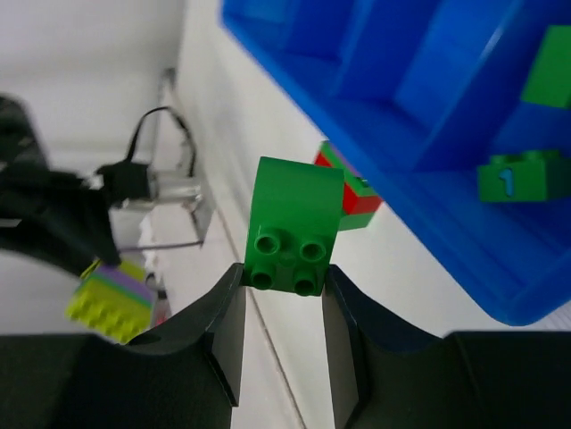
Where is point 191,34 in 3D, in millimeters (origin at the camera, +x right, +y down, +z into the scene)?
(-188, -345, 651)

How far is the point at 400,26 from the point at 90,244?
0.31 metres

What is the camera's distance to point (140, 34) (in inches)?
29.82

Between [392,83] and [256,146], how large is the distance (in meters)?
0.25

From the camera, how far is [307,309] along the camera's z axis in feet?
1.32

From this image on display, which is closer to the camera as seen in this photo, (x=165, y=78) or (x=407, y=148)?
(x=407, y=148)

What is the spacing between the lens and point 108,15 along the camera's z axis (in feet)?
2.31

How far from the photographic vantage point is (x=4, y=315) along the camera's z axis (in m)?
1.36

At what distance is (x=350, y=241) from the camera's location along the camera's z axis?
1.078ft

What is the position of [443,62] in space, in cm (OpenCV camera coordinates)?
(10.0, -10.3, 22.9)

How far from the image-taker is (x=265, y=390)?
511mm

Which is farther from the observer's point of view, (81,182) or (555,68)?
(81,182)

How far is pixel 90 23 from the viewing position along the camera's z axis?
704 mm

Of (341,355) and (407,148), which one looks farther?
(407,148)

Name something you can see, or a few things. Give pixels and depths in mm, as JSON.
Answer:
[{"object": "green brick", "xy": [293, 210], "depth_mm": 115}]

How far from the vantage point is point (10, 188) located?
0.28m

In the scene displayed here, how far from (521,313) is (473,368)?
11.6cm
